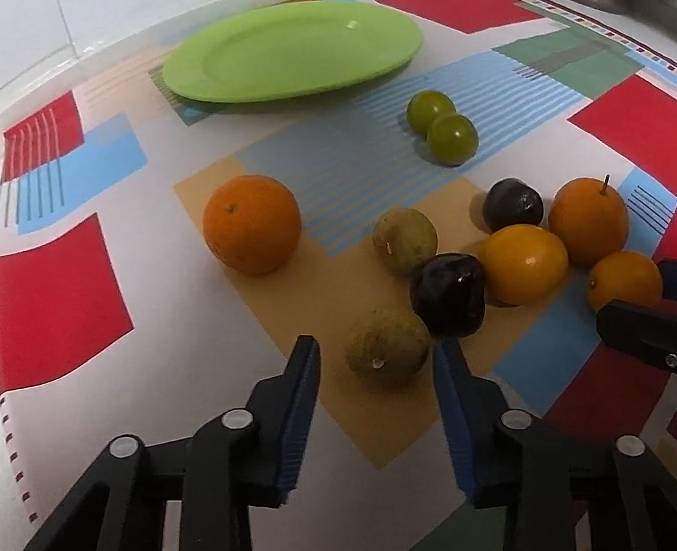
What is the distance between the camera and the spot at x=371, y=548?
103 mm
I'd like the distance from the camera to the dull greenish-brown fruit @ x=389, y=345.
119 mm
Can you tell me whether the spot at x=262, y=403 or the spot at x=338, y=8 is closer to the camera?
the spot at x=262, y=403
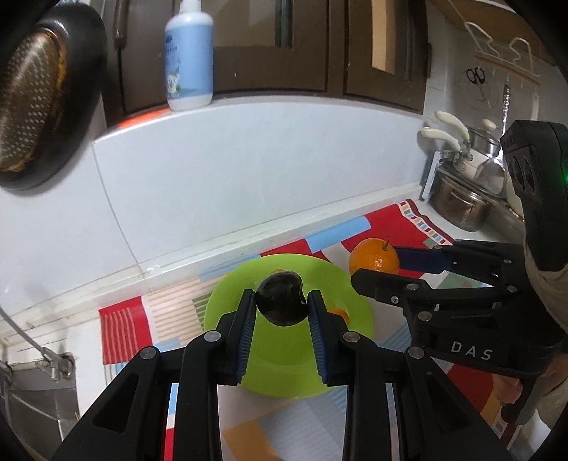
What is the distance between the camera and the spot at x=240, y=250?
335 mm
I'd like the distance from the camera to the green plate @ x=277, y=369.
218 mm
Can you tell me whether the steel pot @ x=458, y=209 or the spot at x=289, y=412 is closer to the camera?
the spot at x=289, y=412
